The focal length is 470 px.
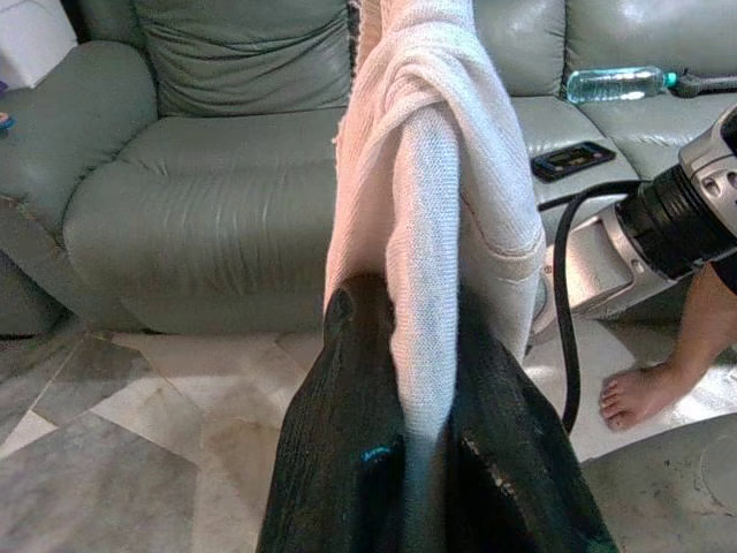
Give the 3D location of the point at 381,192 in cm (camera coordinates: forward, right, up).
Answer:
(7.6, 0.1, 1.3)

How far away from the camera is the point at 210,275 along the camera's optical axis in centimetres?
94.5

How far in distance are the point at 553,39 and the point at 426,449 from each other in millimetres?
1297

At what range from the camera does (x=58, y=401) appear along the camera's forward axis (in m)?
1.104

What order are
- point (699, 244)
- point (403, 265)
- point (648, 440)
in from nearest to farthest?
1. point (403, 265)
2. point (699, 244)
3. point (648, 440)

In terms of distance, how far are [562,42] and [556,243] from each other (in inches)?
42.39

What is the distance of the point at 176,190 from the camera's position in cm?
93.6

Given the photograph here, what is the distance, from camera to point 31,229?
912 millimetres

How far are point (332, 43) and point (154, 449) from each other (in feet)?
3.444

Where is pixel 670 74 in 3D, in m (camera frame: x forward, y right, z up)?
(1.118, 0.713, 0.479)

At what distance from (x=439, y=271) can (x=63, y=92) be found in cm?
122.4

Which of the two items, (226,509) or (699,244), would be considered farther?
(226,509)

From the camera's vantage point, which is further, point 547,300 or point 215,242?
point 215,242

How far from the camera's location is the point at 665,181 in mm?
273

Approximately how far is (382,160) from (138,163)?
43.83 inches

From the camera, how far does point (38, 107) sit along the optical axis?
94.2 centimetres

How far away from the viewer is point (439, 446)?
0.197 feet

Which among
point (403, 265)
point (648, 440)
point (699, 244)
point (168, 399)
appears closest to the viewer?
point (403, 265)

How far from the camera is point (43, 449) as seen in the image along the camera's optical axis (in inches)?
40.53

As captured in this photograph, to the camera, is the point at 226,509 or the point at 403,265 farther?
the point at 226,509

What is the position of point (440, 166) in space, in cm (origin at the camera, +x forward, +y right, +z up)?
(6.3, 0.9, 1.4)

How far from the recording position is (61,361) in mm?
1180
